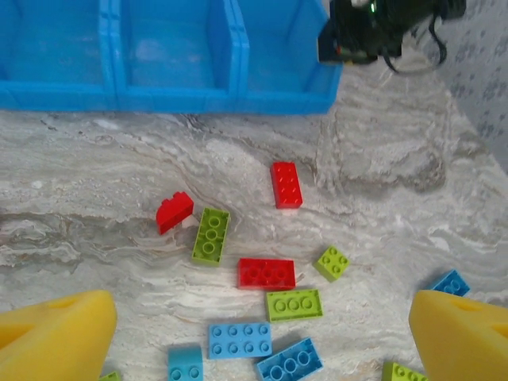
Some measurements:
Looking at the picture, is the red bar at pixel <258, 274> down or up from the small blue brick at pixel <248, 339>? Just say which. up
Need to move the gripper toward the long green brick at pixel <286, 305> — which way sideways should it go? right
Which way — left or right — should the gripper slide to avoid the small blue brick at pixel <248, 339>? right
